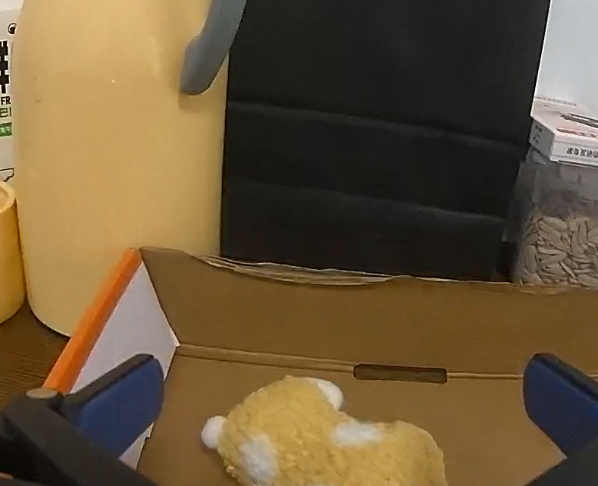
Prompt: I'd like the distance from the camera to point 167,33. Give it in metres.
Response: About 0.278 metres from the camera.

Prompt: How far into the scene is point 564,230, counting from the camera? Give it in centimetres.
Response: Point 564,230 sits about 42.2 centimetres away.

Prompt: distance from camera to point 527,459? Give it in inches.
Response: Approximately 10.9 inches.

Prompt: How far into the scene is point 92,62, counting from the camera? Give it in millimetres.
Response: Approximately 273 millimetres.

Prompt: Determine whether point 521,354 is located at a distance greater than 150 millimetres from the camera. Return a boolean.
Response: True

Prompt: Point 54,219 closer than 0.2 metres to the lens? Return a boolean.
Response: False

